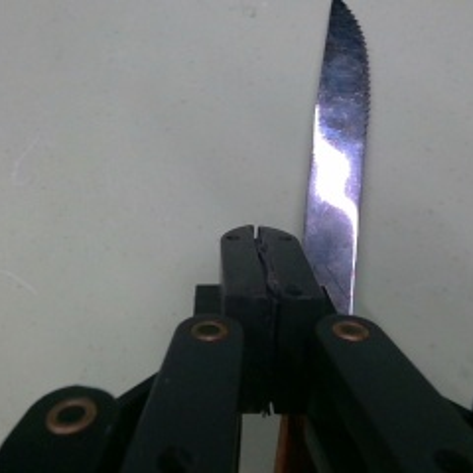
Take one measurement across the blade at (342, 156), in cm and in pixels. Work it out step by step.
True size: about 1.4 cm
Edge pixels: (312, 154), (363, 158)
Size in the image = sqrt((363 - 312)^2 + (158 - 154)^2) = 51 px
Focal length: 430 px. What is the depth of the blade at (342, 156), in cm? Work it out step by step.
Distance = focal length * true size / size in the image = 430 * 1.4 / 51 = 11.8 cm
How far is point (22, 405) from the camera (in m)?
0.115
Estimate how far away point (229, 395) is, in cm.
5.6
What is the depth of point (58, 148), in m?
0.142
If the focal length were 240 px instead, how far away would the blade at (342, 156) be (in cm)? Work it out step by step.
Distance = focal length * true size / size in the image = 240 * 1.4 / 51 = 6.6 cm
